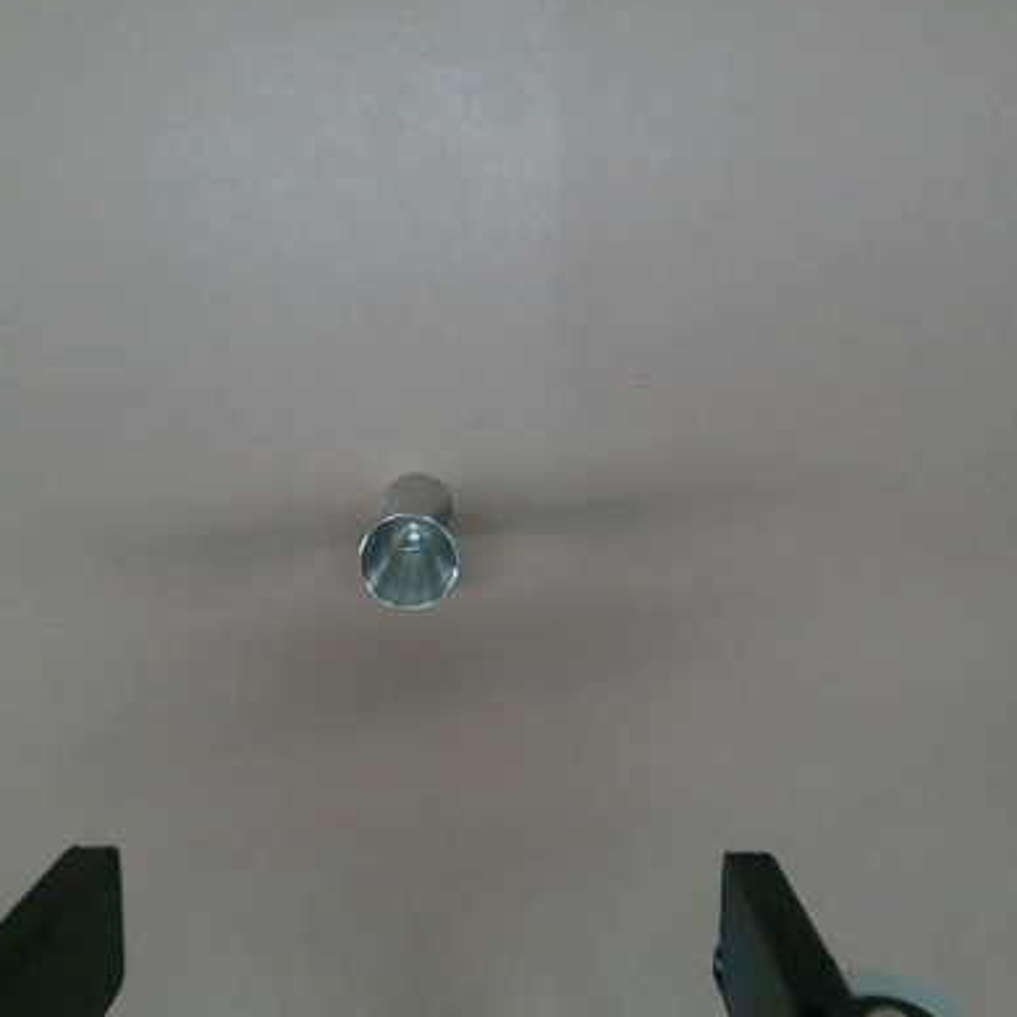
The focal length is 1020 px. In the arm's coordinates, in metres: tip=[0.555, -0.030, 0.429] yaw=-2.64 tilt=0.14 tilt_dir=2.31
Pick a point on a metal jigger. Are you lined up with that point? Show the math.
Metal jigger: pixel (410, 551)
Where the gripper would land: (448, 423)
Offset right in the picture ~ -0.019 m
Offset up in the picture ~ -0.044 m
Picture right, in the arm's axes = (cos(yaw), sin(yaw)) = (cos(-2.64), sin(-2.64)) = (-0.877, -0.481)
Picture up, in the arm's axes = (-sin(yaw), cos(yaw)) = (0.481, -0.877)
Move = offset right * picture right + offset up * picture up = -0.019 * (-0.877, -0.481) + (-0.044) * (0.481, -0.877) = (-0.005, 0.048) m
New position = tip + move = (0.555, -0.030) + (-0.005, 0.048) = (0.550, 0.018) m
Length of the move = sqrt((-0.005)**2 + 0.048**2) = 0.048 m
Lined up (within 0.02 m)? 0.048 >= 0.02, so no
